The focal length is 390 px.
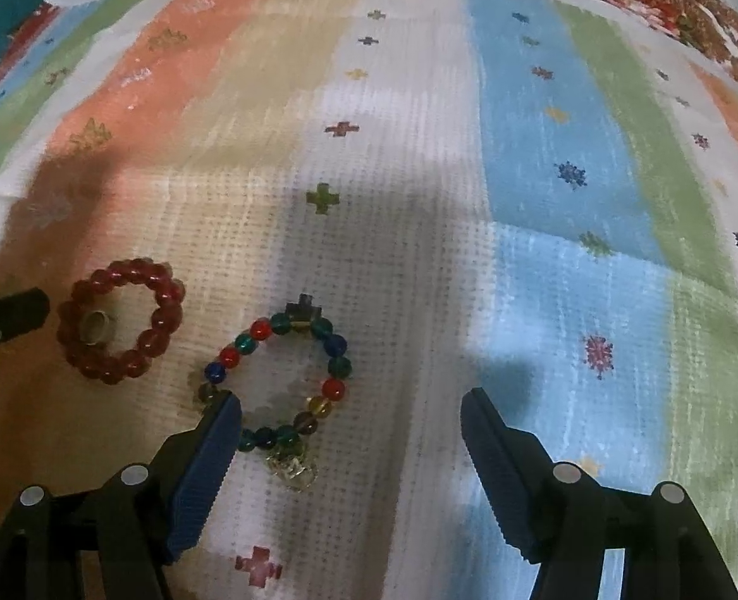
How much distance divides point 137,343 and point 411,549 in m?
0.152

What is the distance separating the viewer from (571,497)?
0.218 feet

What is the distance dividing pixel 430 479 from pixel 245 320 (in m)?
0.105

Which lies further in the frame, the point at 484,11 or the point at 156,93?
the point at 484,11

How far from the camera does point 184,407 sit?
0.499ft

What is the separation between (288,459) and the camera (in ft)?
0.477

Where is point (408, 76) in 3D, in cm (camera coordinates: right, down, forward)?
(2.8, -15.4, 23.6)

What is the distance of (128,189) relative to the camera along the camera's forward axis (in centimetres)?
19.5

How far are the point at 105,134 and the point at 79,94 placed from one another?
0.092 metres

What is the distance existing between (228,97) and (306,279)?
0.152 meters

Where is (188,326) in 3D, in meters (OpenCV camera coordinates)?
(-0.083, 0.012, 0.166)

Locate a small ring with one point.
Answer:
(95, 325)

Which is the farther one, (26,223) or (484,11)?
(484,11)

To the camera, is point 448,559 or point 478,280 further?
point 478,280

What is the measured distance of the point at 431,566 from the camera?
0.416 feet

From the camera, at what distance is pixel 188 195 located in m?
0.192

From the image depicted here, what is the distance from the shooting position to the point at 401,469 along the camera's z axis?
0.144m

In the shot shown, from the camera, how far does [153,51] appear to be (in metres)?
0.255
